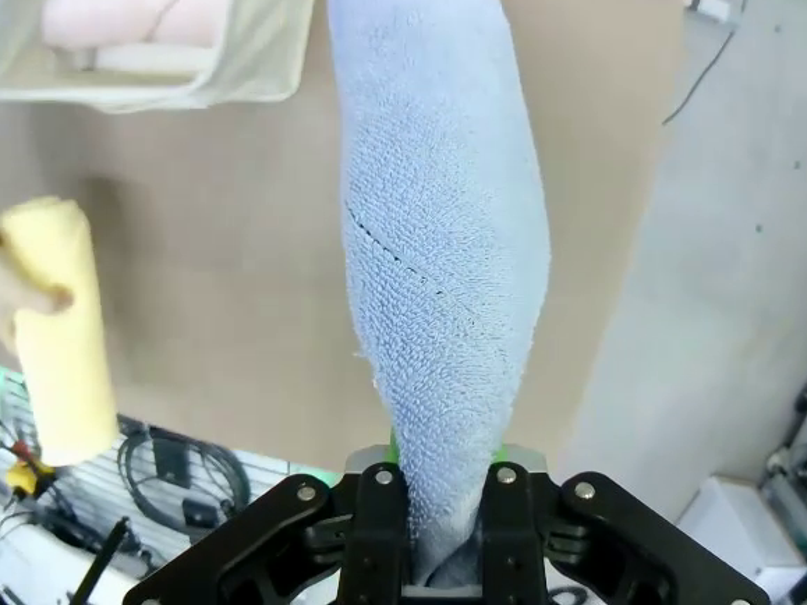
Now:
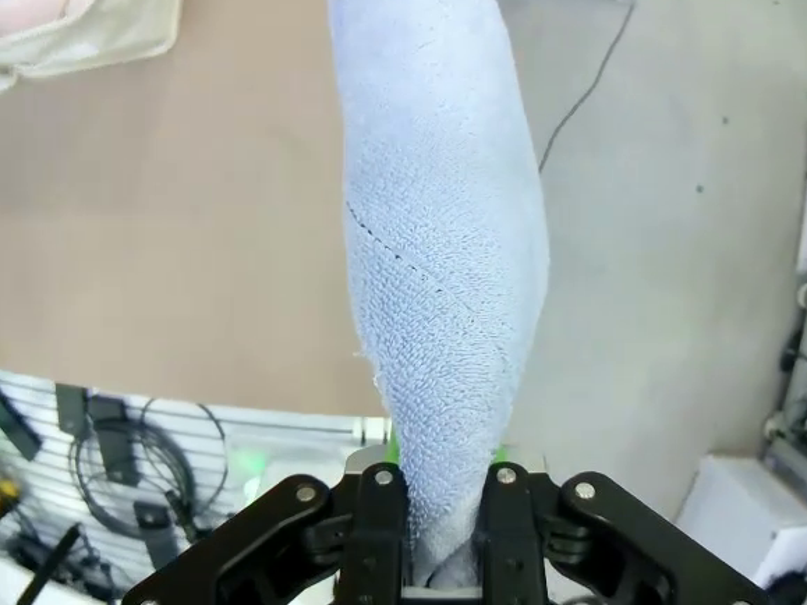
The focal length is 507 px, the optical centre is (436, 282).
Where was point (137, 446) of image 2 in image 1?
[193, 454]
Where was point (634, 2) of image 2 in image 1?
[735, 29]
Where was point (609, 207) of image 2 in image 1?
[671, 232]
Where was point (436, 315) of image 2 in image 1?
moved
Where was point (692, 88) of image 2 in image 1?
[772, 128]
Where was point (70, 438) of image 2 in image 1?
[123, 436]
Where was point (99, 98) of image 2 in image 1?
[196, 138]
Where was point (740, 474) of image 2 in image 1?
[738, 500]
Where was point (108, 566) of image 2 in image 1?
[148, 552]
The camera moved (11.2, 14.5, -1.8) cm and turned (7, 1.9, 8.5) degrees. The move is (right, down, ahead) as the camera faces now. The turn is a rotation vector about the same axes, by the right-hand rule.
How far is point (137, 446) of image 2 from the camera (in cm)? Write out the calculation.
Same point in image 1: (193, 454)
Lens distortion: too large to triangulate
Depth by eye ≈ 64.2 cm
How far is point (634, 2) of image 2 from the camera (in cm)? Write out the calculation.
Same point in image 1: (735, 29)
Lens distortion: too large to triangulate
Depth by eye ≈ 125.6 cm
